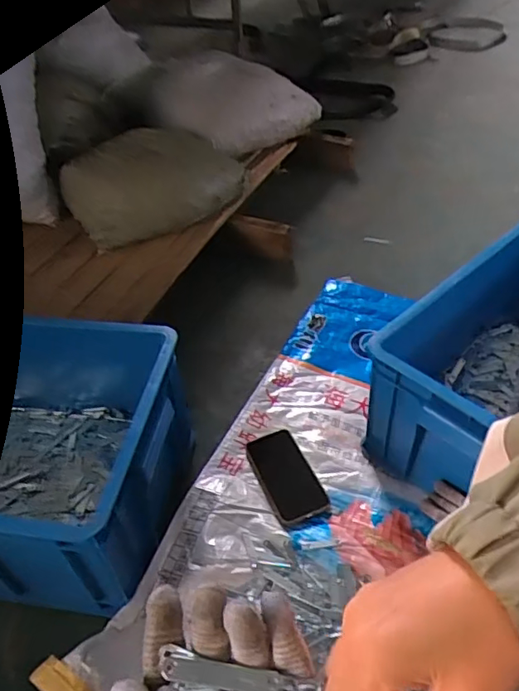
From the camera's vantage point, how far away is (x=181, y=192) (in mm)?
1096

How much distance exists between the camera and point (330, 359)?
3.144ft

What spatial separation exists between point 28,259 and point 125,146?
326mm

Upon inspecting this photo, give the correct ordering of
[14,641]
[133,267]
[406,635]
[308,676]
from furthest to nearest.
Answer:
[133,267] > [14,641] > [308,676] > [406,635]

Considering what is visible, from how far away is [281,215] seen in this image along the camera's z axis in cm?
157.7

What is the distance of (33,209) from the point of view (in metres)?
1.250

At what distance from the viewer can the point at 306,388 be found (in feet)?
2.996

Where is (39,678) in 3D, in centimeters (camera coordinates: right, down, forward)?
(-23.5, 35.7, 58.8)

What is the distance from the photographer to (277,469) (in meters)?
0.796

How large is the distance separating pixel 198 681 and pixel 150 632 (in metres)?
0.031

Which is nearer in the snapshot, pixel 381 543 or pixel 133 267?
pixel 381 543

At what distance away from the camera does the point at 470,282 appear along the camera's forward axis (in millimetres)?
802

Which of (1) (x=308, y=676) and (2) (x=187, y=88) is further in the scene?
(2) (x=187, y=88)

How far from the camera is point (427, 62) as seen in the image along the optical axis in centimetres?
205.2

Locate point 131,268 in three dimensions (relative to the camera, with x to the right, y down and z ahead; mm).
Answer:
(-243, -146, 1043)

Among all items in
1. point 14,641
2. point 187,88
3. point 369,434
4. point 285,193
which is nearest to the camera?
point 14,641

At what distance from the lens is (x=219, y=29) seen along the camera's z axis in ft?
6.067

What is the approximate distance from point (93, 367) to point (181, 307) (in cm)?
26.1

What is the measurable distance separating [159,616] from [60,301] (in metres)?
0.812

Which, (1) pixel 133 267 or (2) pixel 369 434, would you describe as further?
(1) pixel 133 267

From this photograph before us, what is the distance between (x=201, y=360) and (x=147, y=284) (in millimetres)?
176

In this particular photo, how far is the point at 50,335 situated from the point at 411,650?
26.69 inches

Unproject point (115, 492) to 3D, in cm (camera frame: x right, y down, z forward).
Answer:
(-14.8, 15.2, 56.6)
